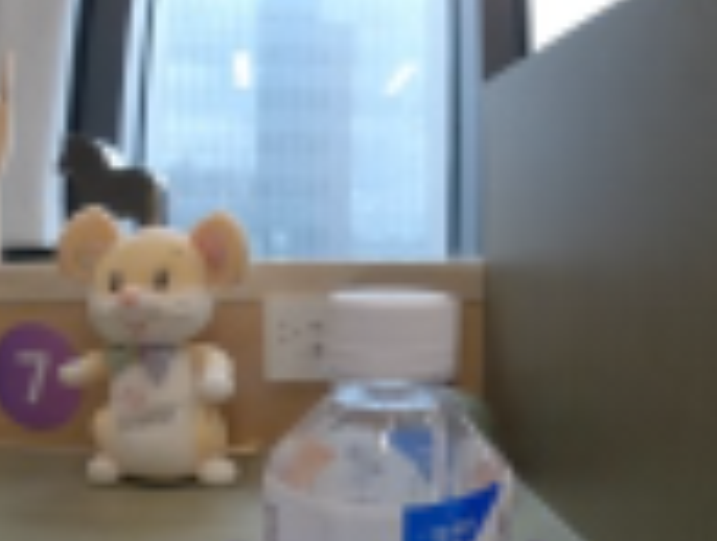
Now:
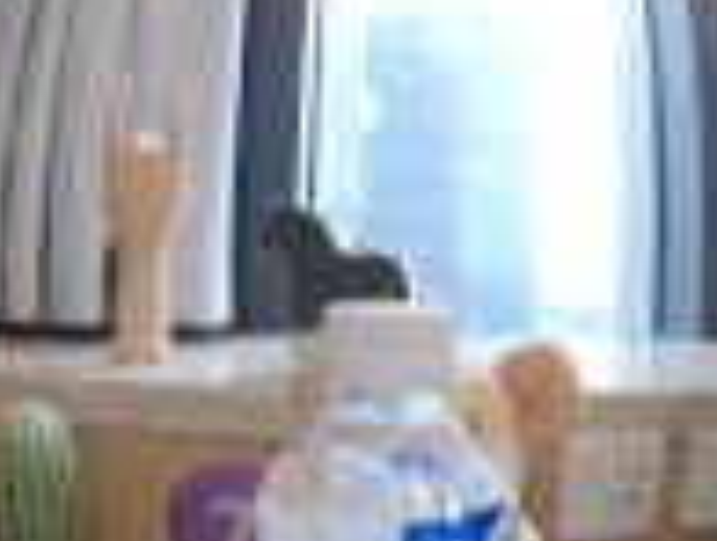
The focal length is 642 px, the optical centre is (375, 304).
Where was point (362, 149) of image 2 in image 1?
[184, 97]
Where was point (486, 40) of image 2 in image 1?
out of view
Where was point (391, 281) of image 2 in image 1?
[144, 187]
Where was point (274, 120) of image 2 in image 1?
[105, 75]
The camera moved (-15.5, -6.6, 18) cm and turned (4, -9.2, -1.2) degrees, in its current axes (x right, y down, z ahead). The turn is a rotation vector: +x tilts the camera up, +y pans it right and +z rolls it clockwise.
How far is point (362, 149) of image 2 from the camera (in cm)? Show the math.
Match in image 1: (184, 97)
Lens distortion: too large to triangulate
Depth ≈ 111.3 cm
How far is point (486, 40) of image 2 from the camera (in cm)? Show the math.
Match in image 1: out of view, so can't triangulate
Depth ≈ 112.1 cm
